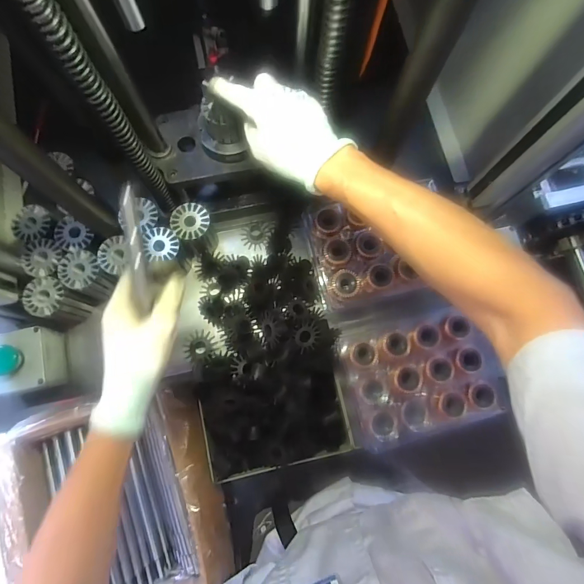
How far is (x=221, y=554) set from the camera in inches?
20.94

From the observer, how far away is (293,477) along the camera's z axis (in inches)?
46.00

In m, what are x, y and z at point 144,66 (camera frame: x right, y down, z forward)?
(-0.297, -0.452, 0.764)

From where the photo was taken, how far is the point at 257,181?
56.9 cm

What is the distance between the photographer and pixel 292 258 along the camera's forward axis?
56.8 cm

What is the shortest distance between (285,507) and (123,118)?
0.53m

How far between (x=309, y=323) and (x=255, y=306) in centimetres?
8.3

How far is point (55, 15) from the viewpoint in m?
0.28

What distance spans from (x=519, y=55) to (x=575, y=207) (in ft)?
0.79

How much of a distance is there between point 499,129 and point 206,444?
62.1 cm

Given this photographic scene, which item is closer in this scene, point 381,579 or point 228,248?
point 381,579

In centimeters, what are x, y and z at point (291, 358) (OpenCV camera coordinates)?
(-0.1, 9.3, 53.1)

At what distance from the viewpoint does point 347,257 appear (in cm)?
51.8

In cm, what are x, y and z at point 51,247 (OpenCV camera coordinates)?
(-32.7, -6.0, 51.7)

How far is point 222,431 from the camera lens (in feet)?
1.81

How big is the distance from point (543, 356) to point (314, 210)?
1.152ft

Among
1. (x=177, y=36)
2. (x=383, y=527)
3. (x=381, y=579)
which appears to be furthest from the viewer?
(x=177, y=36)

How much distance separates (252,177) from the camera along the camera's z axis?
567mm

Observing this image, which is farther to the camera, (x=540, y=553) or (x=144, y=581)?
(x=144, y=581)

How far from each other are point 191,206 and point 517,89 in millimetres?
456

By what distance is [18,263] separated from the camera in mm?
505

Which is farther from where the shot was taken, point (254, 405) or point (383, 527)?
point (254, 405)

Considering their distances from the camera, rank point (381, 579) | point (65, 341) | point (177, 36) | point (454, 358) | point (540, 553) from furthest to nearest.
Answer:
point (177, 36) > point (65, 341) > point (454, 358) > point (381, 579) > point (540, 553)
